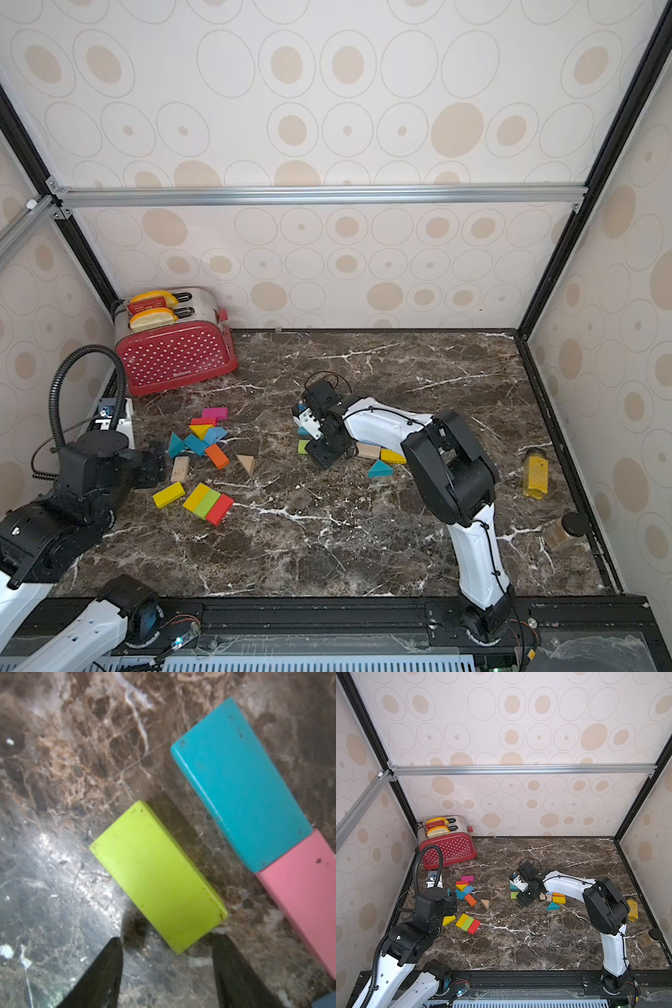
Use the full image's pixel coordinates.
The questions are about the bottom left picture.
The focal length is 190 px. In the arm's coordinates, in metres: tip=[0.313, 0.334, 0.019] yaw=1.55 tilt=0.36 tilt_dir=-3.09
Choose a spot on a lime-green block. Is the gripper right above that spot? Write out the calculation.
Lime-green block: pixel (157, 875)
Going straight down, the gripper lands at: (170, 938)
Offset right in the picture ≈ -0.006 m
Offset up in the picture ≈ 0.037 m
Picture right, in the arm's axes = (cos(yaw), sin(yaw)) = (cos(1.55), sin(1.55)) = (0.021, 1.000)
Picture up, in the arm's axes = (-sin(yaw), cos(yaw)) = (-1.000, 0.021)
Move = offset right · picture right + offset up · picture up = -0.006 · (0.021, 1.000) + 0.037 · (-1.000, 0.021) = (-0.037, -0.005) m
New position = tip + move = (0.313, 0.334) + (-0.037, -0.005) = (0.276, 0.329) m
Length of the move = √((-0.037)² + (-0.005)²) = 0.037 m
Lined up (within 0.02 m)? 0.037 ≥ 0.02, so no
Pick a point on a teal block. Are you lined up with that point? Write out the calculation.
Teal block: pixel (238, 782)
Going straight down, the gripper lands at: (170, 938)
Offset right in the picture ≈ 0.026 m
Offset up in the picture ≈ 0.074 m
Picture right, in the arm's axes = (cos(yaw), sin(yaw)) = (cos(1.55), sin(1.55)) = (0.021, 1.000)
Picture up, in the arm's axes = (-sin(yaw), cos(yaw)) = (-1.000, 0.021)
Move = offset right · picture right + offset up · picture up = 0.026 · (0.021, 1.000) + 0.074 · (-1.000, 0.021) = (-0.073, 0.028) m
New position = tip + move = (0.313, 0.334) + (-0.073, 0.028) = (0.240, 0.362) m
Length of the move = √((-0.073)² + 0.028²) = 0.078 m
Lined up (within 0.02 m)? 0.078 ≥ 0.02, so no
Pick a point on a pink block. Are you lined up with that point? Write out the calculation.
Pink block: pixel (323, 919)
Going straight down, the gripper lands at: (170, 938)
Offset right in the picture ≈ 0.067 m
Offset up in the picture ≈ 0.020 m
Picture right, in the arm's axes = (cos(yaw), sin(yaw)) = (cos(1.55), sin(1.55)) = (0.021, 1.000)
Picture up, in the arm's axes = (-sin(yaw), cos(yaw)) = (-1.000, 0.021)
Move = offset right · picture right + offset up · picture up = 0.067 · (0.021, 1.000) + 0.020 · (-1.000, 0.021) = (-0.019, 0.067) m
New position = tip + move = (0.313, 0.334) + (-0.019, 0.067) = (0.294, 0.401) m
Length of the move = √((-0.019)² + 0.067²) = 0.070 m
Lined up (within 0.02 m)? 0.070 ≥ 0.02, so no
